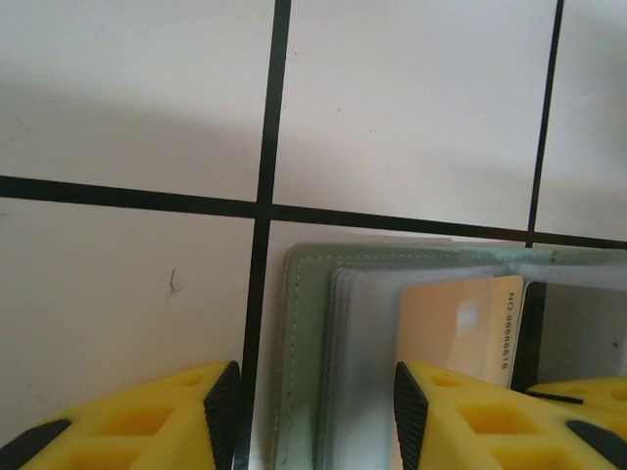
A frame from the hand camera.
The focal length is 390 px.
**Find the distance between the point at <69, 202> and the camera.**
7.5 cm.

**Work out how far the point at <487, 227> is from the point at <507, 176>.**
1.9 cm.

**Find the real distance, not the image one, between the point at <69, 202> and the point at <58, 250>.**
1.0 cm.

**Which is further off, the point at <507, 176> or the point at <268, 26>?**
The point at <507, 176>.

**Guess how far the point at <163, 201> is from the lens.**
8.3 cm.

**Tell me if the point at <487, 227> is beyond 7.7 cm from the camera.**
Yes.

